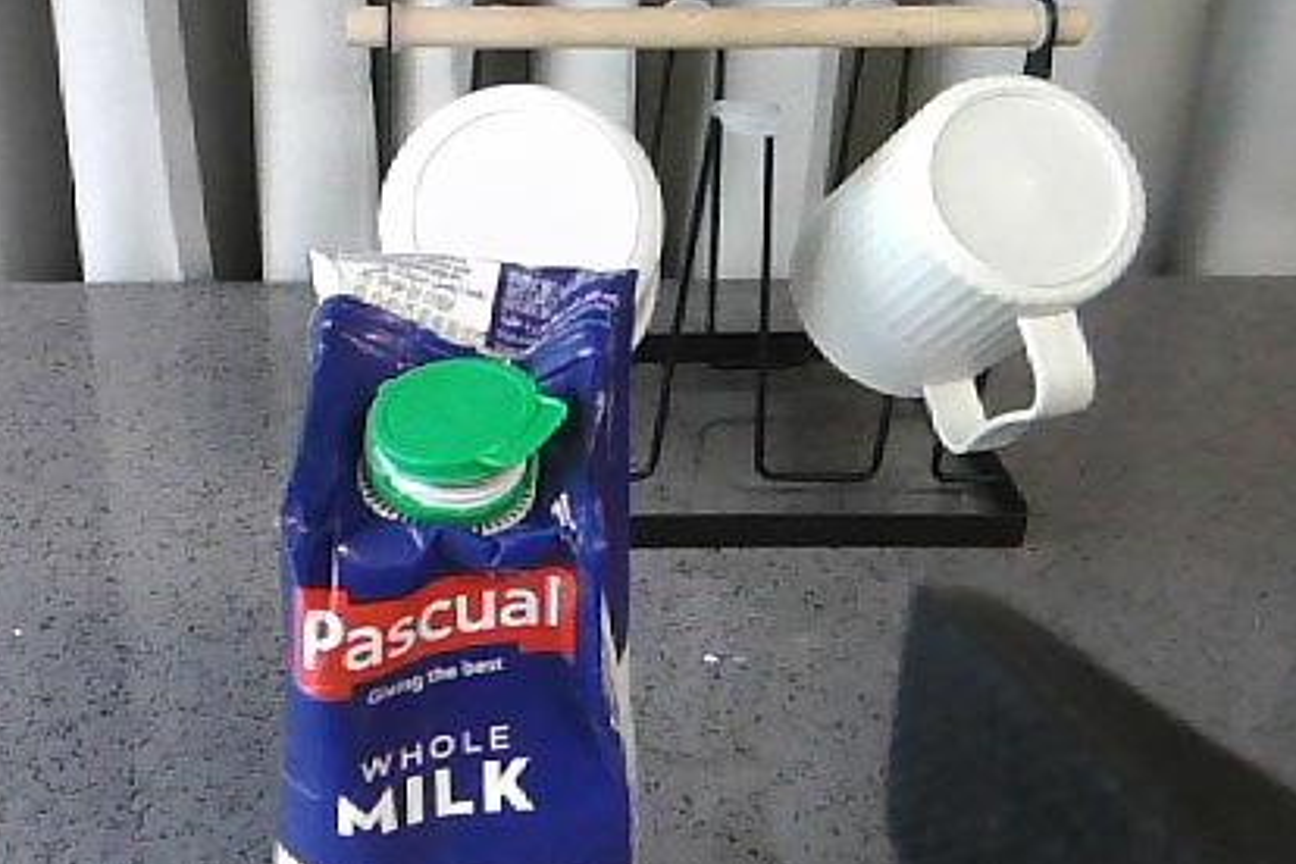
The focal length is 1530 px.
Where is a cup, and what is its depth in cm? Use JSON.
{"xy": [953, 258], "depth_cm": 44.9}
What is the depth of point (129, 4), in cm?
62.1
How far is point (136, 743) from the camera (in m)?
0.46
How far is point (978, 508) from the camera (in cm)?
55.2
